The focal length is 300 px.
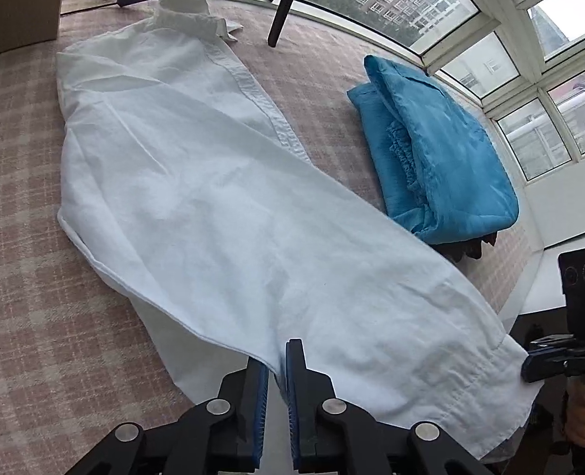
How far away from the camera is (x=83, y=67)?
193mm

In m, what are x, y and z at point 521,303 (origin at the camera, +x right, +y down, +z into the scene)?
(0.627, 0.161, 0.623)

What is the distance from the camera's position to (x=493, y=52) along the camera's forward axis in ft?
2.57

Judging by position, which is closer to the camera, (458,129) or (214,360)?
(214,360)

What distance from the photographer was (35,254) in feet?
0.52

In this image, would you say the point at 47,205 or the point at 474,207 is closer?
the point at 47,205

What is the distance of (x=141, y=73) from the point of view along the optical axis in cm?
23.7

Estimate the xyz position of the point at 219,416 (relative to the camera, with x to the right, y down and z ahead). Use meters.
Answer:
(-0.019, 0.047, 0.067)

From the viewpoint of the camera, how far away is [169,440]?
2.36 inches

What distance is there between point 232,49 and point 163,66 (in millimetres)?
122

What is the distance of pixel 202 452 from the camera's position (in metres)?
0.05

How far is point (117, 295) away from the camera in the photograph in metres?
0.18

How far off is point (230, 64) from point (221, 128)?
0.16 m

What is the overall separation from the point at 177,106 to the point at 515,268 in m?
0.85

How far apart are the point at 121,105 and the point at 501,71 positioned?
1.43 meters

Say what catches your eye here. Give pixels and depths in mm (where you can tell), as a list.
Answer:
- white shirt (226,212)
- folded blue garment (435,159): 308 mm

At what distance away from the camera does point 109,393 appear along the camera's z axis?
0.511 feet

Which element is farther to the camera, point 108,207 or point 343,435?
point 108,207
